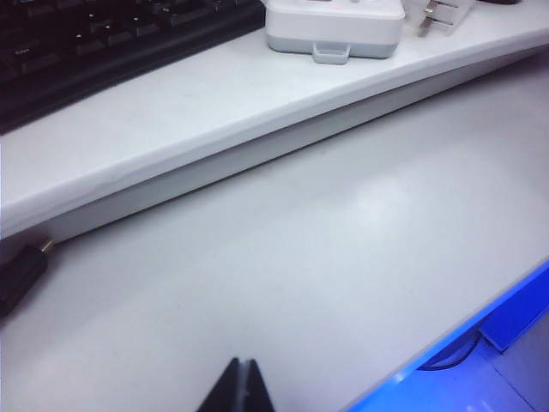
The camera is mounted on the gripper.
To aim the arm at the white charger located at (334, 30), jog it 4 cm to the right and 6 cm up.
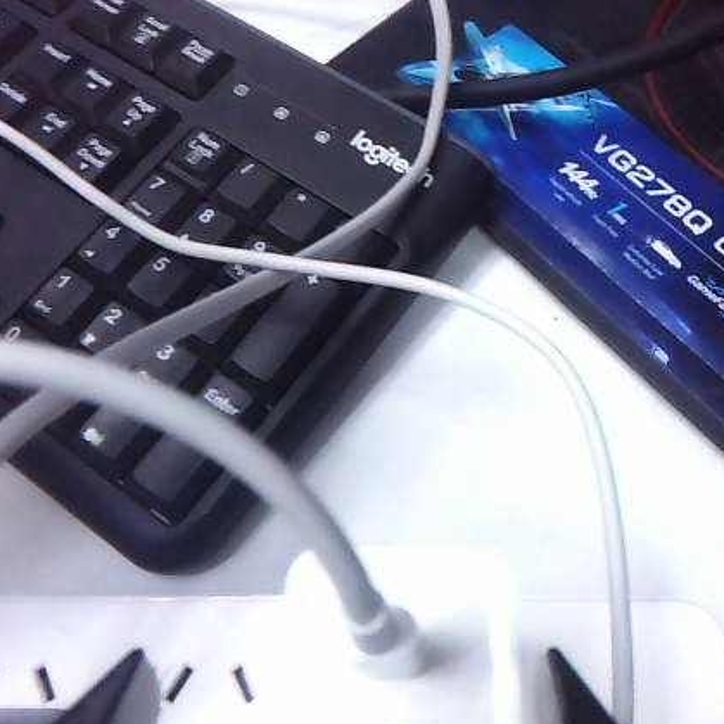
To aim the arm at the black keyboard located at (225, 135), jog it 5 cm to the left and 1 cm up.
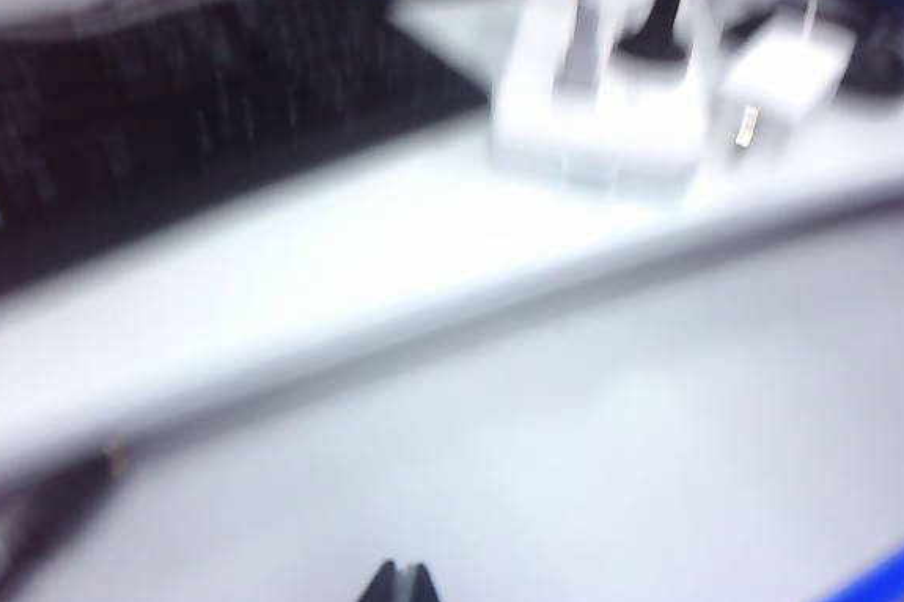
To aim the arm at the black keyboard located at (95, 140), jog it 12 cm to the left and 0 cm up.
